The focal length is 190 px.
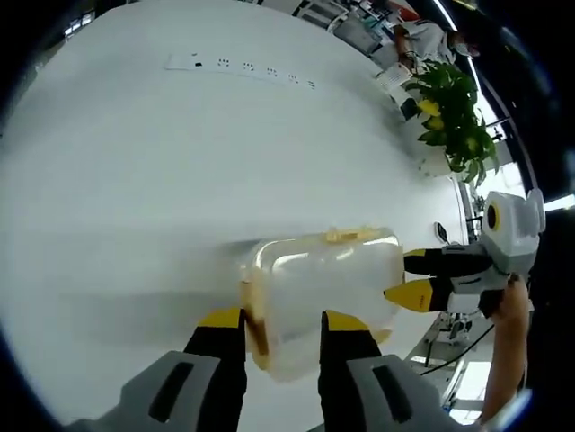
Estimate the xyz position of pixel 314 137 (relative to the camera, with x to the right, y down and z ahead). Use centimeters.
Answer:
(4.6, -12.7, 25.9)

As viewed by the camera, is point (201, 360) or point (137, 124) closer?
point (201, 360)

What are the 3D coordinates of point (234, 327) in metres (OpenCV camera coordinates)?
(-0.025, 0.053, 0.085)

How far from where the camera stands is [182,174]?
0.540 feet

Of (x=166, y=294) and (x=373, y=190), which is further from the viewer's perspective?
(x=373, y=190)

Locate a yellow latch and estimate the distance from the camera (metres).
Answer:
(256,324), 0.102 metres

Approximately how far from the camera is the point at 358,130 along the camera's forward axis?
1.074ft

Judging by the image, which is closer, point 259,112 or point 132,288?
point 132,288

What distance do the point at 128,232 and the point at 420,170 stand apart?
0.657 metres

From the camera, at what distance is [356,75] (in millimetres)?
429

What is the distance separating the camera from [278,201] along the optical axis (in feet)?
0.686

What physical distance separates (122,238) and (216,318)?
0.121m

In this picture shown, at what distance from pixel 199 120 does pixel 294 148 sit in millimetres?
125

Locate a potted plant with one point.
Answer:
(454, 112)

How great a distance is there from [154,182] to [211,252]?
9.0cm

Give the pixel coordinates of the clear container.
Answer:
[323,292]

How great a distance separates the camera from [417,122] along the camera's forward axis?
1.297ft

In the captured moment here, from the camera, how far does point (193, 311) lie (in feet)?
0.480

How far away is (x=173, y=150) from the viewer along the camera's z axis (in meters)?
0.163

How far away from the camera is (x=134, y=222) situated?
0.135m
